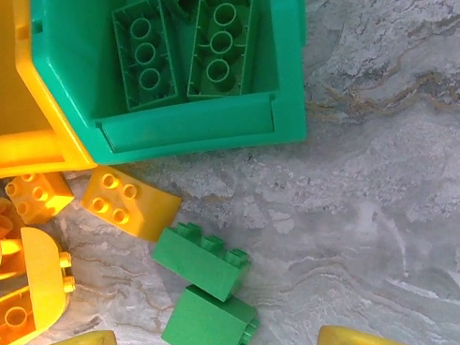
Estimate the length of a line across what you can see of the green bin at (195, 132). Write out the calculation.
Physical span ≈ 12.1 cm
Edges: (38, 73), (302, 73)
Span in pixels = 302 - 38 = 264 px
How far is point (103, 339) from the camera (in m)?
0.08
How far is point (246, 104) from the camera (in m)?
0.17
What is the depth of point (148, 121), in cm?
18.8
